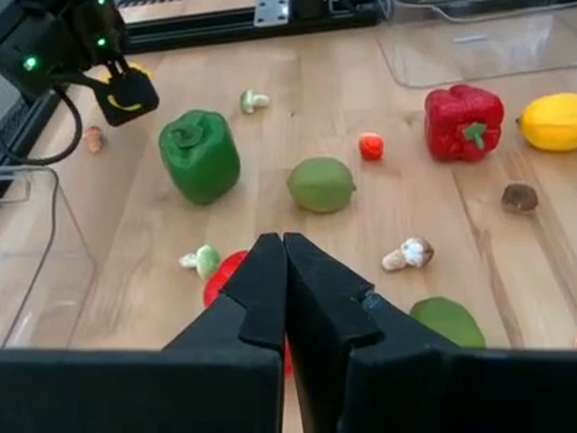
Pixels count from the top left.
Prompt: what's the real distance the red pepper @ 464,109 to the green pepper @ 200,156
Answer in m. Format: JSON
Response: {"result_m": 0.246}

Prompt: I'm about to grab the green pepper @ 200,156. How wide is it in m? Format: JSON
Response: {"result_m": 0.068}

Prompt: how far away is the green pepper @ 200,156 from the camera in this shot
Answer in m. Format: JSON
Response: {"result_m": 0.421}

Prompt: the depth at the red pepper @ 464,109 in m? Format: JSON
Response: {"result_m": 0.419}

